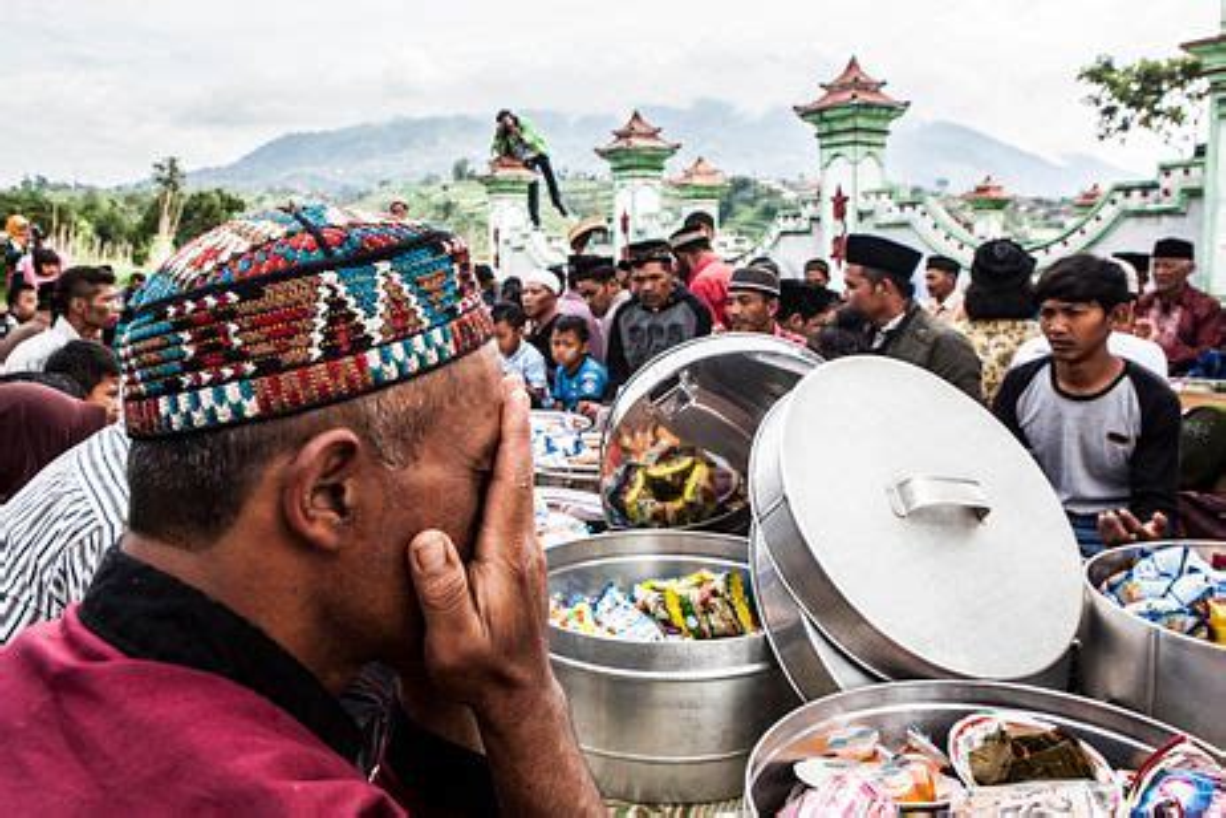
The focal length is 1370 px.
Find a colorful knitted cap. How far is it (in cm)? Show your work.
Pixel: (293, 317)
Edges: (123, 362), (471, 272)
Apparent size = √((471 - 123)² + (362 - 272)²) = 359 px
Physical size ≈ 19.2 cm
Depth = focal length × physical size / apparent size = 1370 × 19.2 / 359 = 73.3 cm
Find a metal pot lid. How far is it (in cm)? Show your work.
Pixel: (914, 527)
Edges: (786, 399), (1057, 662)
Apparent size = √((1057 - 786)² + (662 - 399)²) = 378 px
Physical size ≈ 29.9 cm
Depth = focal length × physical size / apparent size = 1370 × 29.9 / 378 = 108.4 cm
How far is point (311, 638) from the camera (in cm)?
74.8
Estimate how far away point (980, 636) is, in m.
1.05
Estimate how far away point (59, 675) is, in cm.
68.9
